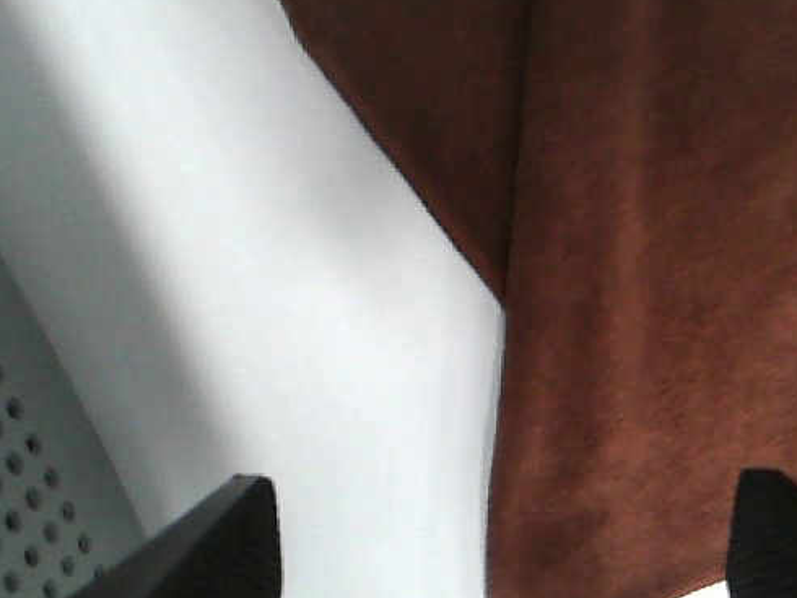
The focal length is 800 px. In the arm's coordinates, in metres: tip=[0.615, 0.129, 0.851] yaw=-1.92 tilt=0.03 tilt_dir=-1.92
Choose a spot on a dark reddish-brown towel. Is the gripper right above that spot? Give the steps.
Dark reddish-brown towel: at (731, 189)
Spot straight below the gripper: (484, 283)
Offset right in the picture: about 0.069 m
Offset up in the picture: about 0.028 m
Picture right, in the arm's axes = (cos(yaw), sin(yaw)) = (cos(-1.92), sin(-1.92)) = (-0.342, -0.940)
Picture up, in the arm's axes = (-sin(yaw), cos(yaw)) = (0.940, -0.342)
Move = offset right * picture right + offset up * picture up = 0.069 * (-0.342, -0.940) + 0.028 * (0.940, -0.342) = (0.003, -0.074) m
New position = tip + move = (0.615, 0.129) + (0.003, -0.074) = (0.618, 0.055) m
Length of the move = sqrt(0.003^2 + (-0.074)^2) = 0.074 m
Lined up (within 0.02 m)? 0.074 >= 0.02, so no
